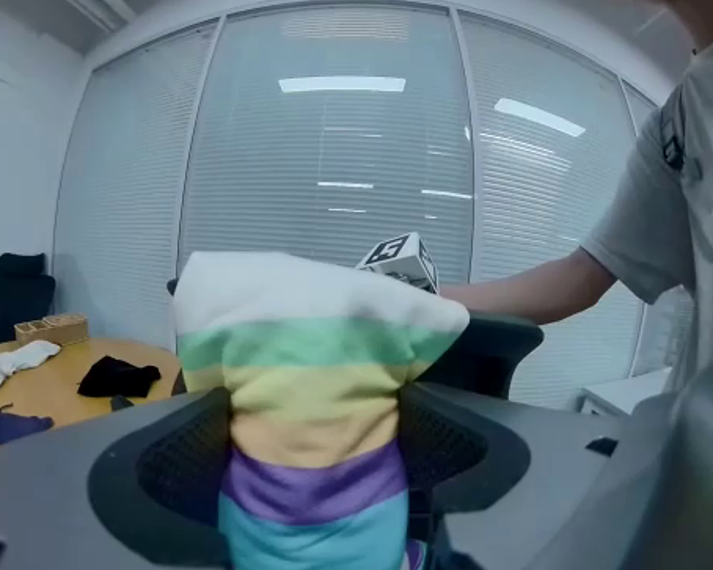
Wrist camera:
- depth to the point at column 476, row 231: 0.778m
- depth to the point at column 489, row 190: 0.769m
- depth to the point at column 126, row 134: 0.693m
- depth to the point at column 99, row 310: 0.767m
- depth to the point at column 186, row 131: 0.712m
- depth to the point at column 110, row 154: 0.697m
